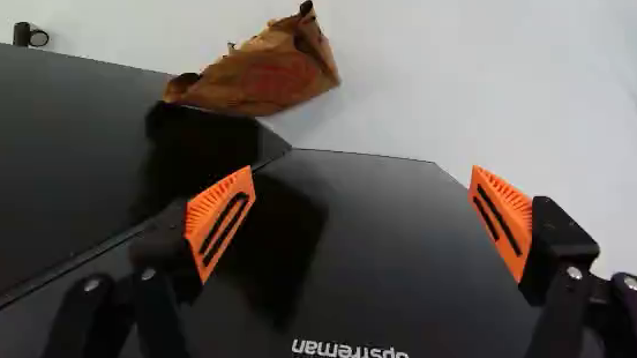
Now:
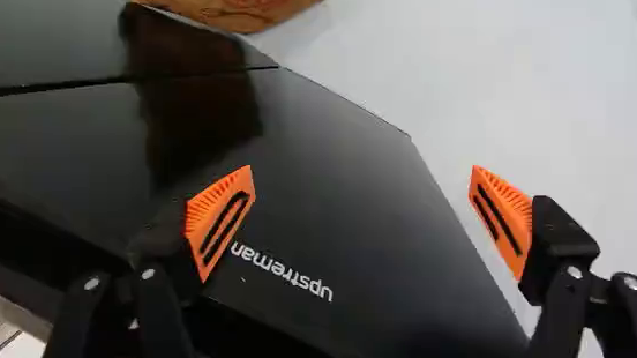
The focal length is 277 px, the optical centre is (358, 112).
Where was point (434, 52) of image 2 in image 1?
[441, 137]
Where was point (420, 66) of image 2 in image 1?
[428, 150]
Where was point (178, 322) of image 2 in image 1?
on the gripper
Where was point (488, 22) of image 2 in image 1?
[493, 110]
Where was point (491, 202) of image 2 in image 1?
on the gripper
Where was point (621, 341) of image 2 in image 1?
on the gripper
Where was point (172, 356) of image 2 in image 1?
on the gripper
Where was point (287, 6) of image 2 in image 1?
[304, 93]
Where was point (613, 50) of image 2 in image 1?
[616, 139]
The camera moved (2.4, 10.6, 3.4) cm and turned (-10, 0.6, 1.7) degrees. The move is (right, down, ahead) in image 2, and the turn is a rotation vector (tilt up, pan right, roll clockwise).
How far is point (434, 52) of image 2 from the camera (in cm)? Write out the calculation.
Match in image 1: (441, 137)
Lens distortion: small
Without the rotation = (441, 137) rotated by (10, -0.6, -1.7) degrees = (438, 86)
Disparity in y = 86 − 52 = 34 px
Pixels from centre = 86 − 112 = -26 px
Depth = (focal length × move down − pixels from centre × move ahead) / disparity = (277 × 10.6 − (-26) × 3.4) / 34 = (2936.2 − (-88.4)) / 34 = 3024.6 / 34 = 89.0 cm
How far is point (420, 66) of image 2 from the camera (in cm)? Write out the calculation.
Match in image 1: (428, 150)
Lens distortion: small
Without the rotation = (428, 150) rotated by (10, -0.6, -1.7) degrees = (425, 99)
Disparity in y = 99 − 66 = 33 px
Pixels from centre = 99 − 112 = -13 px
Depth = (focal length × move down − pixels from centre × move ahead) / disparity = (277 × 10.6 − (-13) × 3.4) / 33 = (2936.2 − (-44.2)) / 33 = 2980.4 / 33 = 90.3 cm
